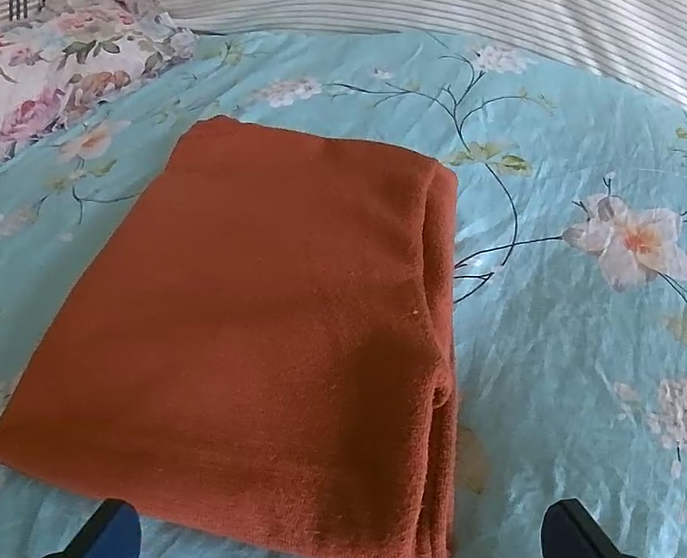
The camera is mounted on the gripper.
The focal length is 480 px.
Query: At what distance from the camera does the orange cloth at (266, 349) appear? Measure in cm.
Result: The depth is 23.1 centimeters.
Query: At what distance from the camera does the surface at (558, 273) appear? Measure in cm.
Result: The depth is 30.7 centimeters.
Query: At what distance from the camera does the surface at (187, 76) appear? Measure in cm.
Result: The depth is 58.6 centimeters.
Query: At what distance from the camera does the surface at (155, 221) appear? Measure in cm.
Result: The depth is 31.3 centimeters.
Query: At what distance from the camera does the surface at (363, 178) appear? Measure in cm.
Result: The depth is 33.7 centimeters.
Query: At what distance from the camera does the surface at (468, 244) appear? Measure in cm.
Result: The depth is 33.7 centimeters.
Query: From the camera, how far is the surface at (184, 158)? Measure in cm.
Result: Maybe 39.5 centimeters.
